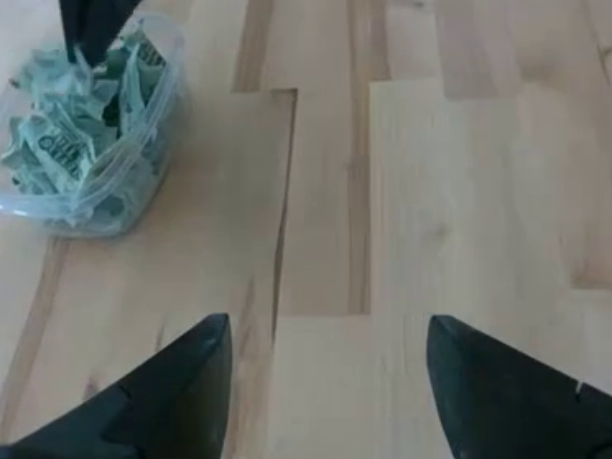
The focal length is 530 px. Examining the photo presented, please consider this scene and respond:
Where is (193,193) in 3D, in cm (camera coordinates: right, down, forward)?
(-6.4, -2.0, 29.8)

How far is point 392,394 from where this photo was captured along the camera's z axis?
0.222m

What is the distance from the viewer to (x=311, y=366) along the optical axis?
9.16 inches

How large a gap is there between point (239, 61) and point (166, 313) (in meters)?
0.184

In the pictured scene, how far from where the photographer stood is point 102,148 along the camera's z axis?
0.282m

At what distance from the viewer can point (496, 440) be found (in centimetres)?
7.9

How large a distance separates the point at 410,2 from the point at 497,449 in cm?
34.5

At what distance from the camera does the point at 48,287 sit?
27.4cm

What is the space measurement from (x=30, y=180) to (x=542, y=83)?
0.285 m

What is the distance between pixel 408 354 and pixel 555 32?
22.7cm

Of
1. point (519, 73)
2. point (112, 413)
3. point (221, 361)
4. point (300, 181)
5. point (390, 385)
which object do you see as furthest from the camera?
point (519, 73)

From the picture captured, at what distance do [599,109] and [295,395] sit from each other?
0.220 metres

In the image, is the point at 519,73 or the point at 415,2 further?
the point at 415,2

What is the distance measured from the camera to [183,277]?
26.8 cm

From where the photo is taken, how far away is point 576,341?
224mm

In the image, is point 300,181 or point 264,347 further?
point 300,181

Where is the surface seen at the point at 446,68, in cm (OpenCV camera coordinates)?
(8.4, -9.6, 32.6)

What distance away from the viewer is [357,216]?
10.81 inches

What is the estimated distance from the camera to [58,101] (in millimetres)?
284

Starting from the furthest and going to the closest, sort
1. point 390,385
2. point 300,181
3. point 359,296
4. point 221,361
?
point 300,181
point 359,296
point 390,385
point 221,361

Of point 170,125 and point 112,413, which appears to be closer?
point 112,413

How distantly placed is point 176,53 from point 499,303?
0.226 meters

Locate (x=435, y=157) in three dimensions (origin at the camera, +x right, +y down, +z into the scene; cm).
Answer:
(6.9, -3.9, 28.9)
